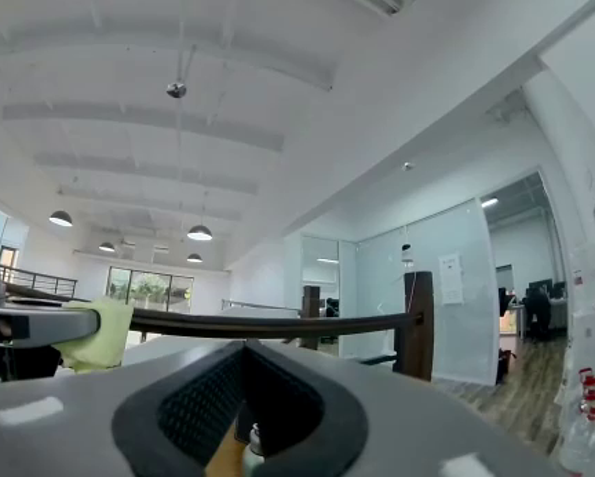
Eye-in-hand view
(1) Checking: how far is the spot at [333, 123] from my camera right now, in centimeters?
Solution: 237
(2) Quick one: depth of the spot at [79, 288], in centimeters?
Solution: 397
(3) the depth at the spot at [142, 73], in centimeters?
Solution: 192
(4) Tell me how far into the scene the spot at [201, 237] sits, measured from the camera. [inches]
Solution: 157
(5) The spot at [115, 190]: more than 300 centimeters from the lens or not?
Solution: yes
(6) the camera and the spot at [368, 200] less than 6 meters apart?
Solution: yes
